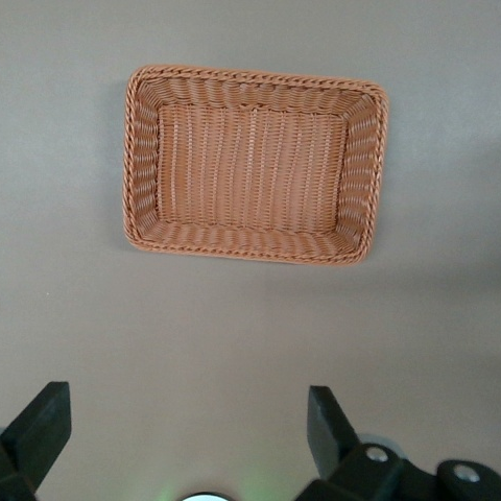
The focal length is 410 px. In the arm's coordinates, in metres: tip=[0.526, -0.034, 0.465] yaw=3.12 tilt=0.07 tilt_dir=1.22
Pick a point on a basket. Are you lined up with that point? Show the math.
Basket: at (141, 199)
Where the gripper would land: (214, 255)
Gap right in the picture ≈ -0.103 m
Gap up in the picture ≈ 0.079 m
Picture right, in the arm's axes = (cos(yaw), sin(yaw)) = (cos(3.12), sin(3.12)) = (-1.000, 0.022)
Picture up, in the arm's axes = (-sin(yaw), cos(yaw)) = (-0.022, -1.000)
Move = gap right × picture right + gap up × picture up = -0.103 × (-1.000, 0.022) + 0.079 × (-0.022, -1.000) = (0.101, -0.081) m
Goal = tip + move = (0.526, -0.034) + (0.101, -0.081) = (0.627, -0.115) m
Distance to move = √(0.101² + (-0.081)²) = 0.129 m
Lined up (within 0.02 m)? 0.129 ≥ 0.02, so no
